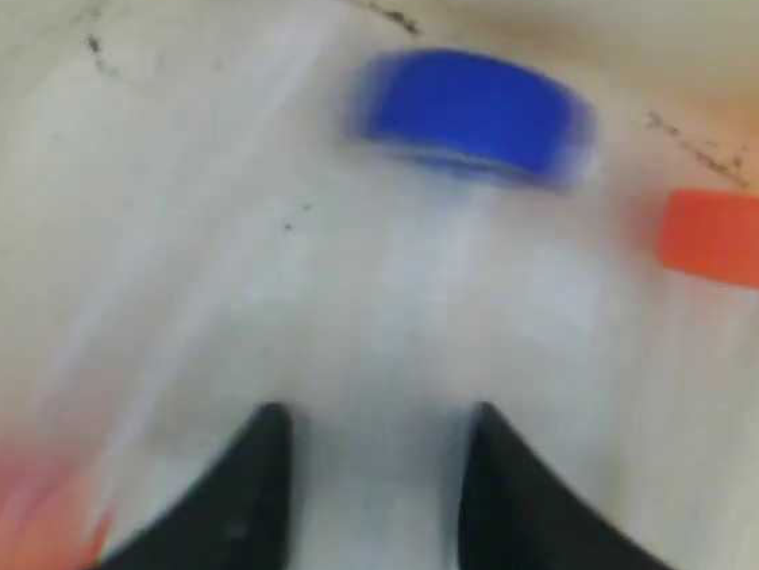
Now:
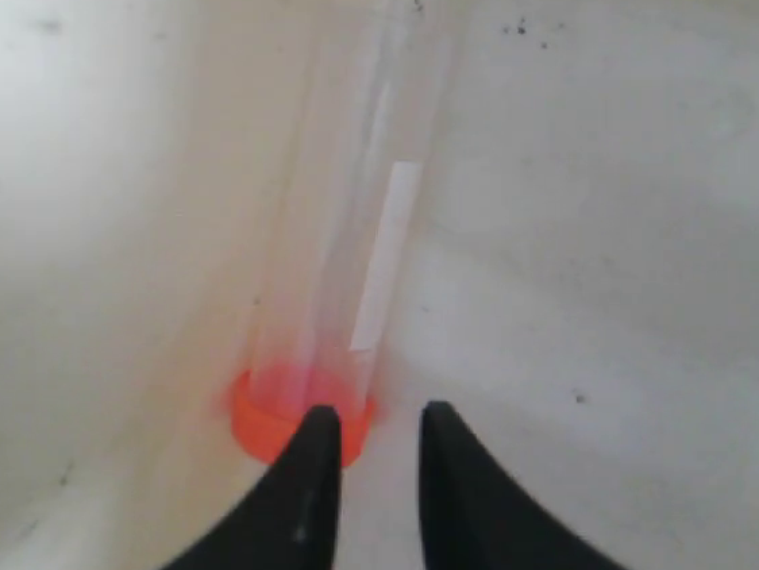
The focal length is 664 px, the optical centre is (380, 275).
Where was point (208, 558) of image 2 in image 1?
on the gripper
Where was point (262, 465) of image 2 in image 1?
on the gripper
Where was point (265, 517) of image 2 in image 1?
on the gripper
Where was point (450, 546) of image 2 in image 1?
on the gripper
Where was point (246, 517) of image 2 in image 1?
on the gripper
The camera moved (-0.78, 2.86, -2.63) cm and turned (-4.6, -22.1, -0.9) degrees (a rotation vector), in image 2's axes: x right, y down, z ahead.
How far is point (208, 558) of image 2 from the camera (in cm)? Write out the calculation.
In image 1: it moves with the camera, so can't triangulate
Depth: about 7.0 cm
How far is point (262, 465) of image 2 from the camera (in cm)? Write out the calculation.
In image 1: it moves with the camera, so can't triangulate
Depth: about 9.2 cm
